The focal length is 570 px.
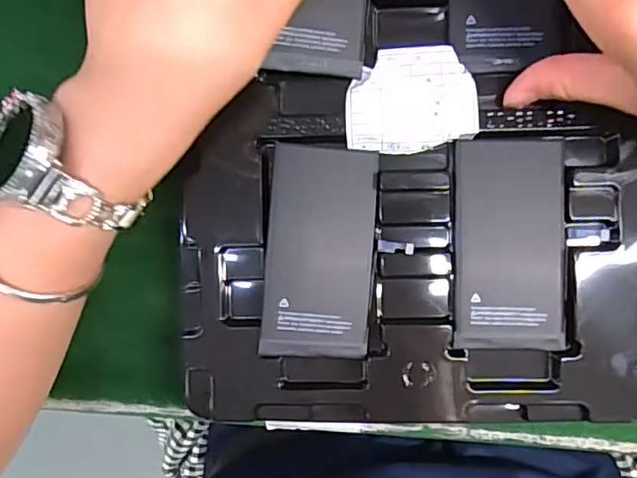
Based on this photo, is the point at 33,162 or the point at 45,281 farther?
the point at 45,281

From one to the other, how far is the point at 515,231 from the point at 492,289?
29 mm

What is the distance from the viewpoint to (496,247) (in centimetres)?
26.6

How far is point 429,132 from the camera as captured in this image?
263 millimetres

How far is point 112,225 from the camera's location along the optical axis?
0.769 feet

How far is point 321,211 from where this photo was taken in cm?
26.6

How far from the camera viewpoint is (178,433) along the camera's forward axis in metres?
0.46

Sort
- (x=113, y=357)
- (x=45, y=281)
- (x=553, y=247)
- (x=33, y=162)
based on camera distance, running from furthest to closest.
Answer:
(x=113, y=357), (x=553, y=247), (x=45, y=281), (x=33, y=162)

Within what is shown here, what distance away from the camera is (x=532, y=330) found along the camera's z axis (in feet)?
0.87

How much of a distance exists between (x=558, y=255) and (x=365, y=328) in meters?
0.10

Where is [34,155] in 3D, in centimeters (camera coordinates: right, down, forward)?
(-10.4, -3.1, 20.7)

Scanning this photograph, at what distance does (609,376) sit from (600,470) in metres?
0.10

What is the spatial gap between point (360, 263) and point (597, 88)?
124 mm

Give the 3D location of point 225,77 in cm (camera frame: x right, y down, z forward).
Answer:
(-3.8, -6.6, 23.3)

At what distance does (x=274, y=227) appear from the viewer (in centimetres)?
26.3

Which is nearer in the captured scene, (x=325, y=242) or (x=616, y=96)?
(x=616, y=96)

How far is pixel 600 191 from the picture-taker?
25.8 cm

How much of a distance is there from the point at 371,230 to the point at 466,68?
0.09m

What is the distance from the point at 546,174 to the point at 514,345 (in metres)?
0.08

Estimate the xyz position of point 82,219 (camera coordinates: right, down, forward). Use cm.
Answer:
(-9.2, -0.8, 22.0)

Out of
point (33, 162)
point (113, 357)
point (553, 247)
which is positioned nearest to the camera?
point (33, 162)

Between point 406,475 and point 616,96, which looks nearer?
point 616,96

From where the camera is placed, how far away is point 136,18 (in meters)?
0.21
